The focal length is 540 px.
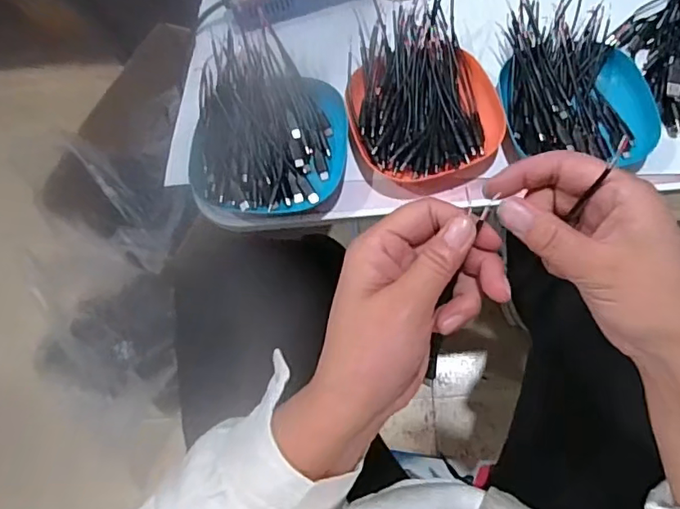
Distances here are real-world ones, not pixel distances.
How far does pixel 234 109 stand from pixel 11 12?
3.275 feet

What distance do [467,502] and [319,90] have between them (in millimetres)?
361

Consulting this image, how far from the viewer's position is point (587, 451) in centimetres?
41.0

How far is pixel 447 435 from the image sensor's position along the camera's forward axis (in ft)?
2.96

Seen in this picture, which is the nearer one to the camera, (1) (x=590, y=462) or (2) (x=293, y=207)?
(1) (x=590, y=462)

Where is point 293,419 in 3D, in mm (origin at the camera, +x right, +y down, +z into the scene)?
(-21, 81, 294)

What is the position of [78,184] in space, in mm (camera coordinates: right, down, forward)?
(-393, -117, 875)

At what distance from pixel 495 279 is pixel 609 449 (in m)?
0.21

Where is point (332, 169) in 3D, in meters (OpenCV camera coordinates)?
(-0.004, -0.082, 0.497)

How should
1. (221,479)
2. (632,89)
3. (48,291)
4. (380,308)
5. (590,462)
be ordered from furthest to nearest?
(48,291)
(632,89)
(590,462)
(221,479)
(380,308)

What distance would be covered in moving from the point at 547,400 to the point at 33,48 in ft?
4.30

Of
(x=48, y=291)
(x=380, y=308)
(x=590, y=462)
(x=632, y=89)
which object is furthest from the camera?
(x=48, y=291)

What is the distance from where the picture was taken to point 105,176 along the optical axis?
2.503 ft

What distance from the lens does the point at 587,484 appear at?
1.339 ft

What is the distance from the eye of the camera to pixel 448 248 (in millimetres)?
279

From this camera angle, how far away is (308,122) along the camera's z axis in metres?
0.50

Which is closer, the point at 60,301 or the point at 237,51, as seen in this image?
the point at 237,51

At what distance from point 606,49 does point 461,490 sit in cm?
40.8

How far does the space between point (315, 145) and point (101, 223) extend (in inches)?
20.54

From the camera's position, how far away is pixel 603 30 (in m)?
0.47

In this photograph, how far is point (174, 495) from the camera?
32.5 cm

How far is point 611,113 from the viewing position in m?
0.47

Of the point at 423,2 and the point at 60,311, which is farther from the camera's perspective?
the point at 60,311
